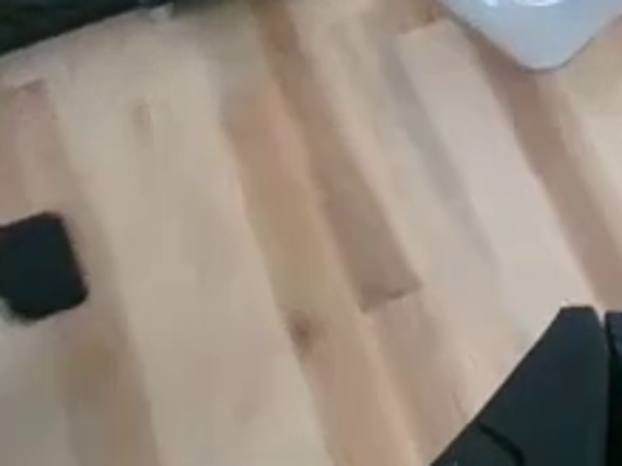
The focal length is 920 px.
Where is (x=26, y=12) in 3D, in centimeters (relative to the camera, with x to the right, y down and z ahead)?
(-19.0, -15.3, 68.5)

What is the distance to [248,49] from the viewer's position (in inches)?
26.26

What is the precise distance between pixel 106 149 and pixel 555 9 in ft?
1.021

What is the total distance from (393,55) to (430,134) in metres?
0.071

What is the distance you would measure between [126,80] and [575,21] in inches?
12.28

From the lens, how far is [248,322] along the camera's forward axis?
57.6 centimetres

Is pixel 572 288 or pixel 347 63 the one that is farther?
pixel 347 63

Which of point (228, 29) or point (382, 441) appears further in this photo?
point (228, 29)

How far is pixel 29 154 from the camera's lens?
2.183 ft

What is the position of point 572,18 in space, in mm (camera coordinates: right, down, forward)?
(164, -136, 560)

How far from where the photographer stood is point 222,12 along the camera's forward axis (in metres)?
0.686

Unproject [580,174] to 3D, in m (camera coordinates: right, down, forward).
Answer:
(0.171, -0.037, 0.567)

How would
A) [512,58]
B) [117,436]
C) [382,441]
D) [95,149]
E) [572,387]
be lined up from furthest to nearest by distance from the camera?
[95,149] → [512,58] → [117,436] → [382,441] → [572,387]

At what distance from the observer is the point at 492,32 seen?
0.605 metres

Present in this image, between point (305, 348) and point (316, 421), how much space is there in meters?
0.045

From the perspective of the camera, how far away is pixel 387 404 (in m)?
0.533

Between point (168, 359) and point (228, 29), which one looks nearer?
point (168, 359)

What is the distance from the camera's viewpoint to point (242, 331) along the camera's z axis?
1.882 feet

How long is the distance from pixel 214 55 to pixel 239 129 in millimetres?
67

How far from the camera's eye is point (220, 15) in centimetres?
68.5

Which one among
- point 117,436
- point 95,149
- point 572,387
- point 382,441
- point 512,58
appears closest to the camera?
point 572,387

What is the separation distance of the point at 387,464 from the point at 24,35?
15.92 inches

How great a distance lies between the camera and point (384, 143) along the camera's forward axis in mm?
609
